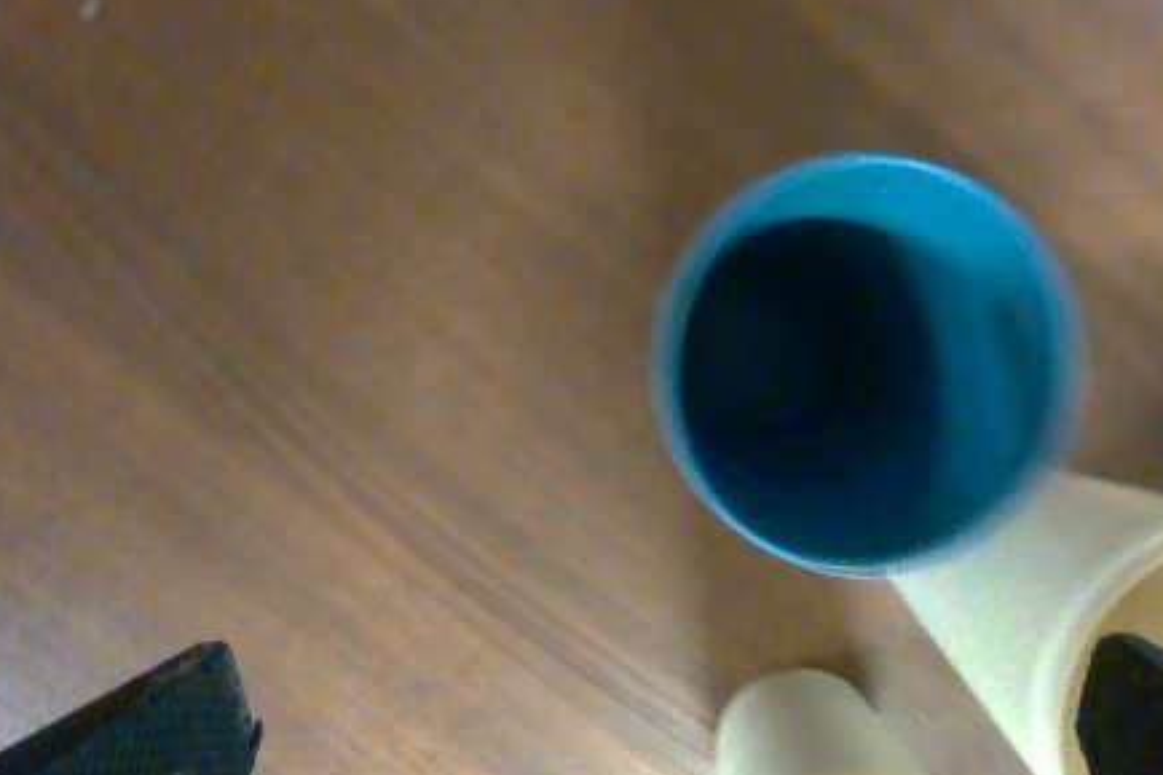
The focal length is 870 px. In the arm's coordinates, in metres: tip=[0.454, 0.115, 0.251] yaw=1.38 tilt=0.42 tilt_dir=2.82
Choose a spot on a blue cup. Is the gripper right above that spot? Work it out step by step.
Blue cup: pixel (866, 363)
Going straight down, the gripper lands at: (636, 434)
Error right in the picture: about 0.085 m
Error up in the picture: about 0.031 m
Picture right, in the arm's axes = (cos(yaw), sin(yaw)) = (cos(1.38), sin(1.38)) = (0.190, 0.982)
Picture up, in the arm's axes = (-sin(yaw), cos(yaw)) = (-0.982, 0.190)
Move = error right * picture right + error up * picture up = 0.085 * (0.190, 0.982) + 0.031 * (-0.982, 0.190) = (-0.014, 0.089) m
New position = tip + move = (0.454, 0.115) + (-0.014, 0.089) = (0.440, 0.204) m
Distance to move = sqrt((-0.014)^2 + 0.089^2) = 0.090 m
Lined up (within 0.02 m)? 0.090 >= 0.02, so no
